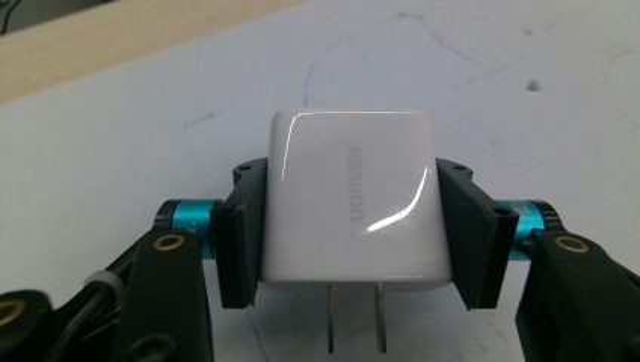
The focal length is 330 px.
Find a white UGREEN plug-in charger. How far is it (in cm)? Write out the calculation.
Pixel: (353, 223)
Endpoints: (267, 199), (440, 199)
Span in pixels = 440 - 267 = 173 px
Real span: about 4.7 cm
Depth = focal length * real span / span in pixels = 330 * 4.7 / 173 = 9.0 cm
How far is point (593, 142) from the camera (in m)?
0.13
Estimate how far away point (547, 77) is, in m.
0.15
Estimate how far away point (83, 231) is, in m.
0.12
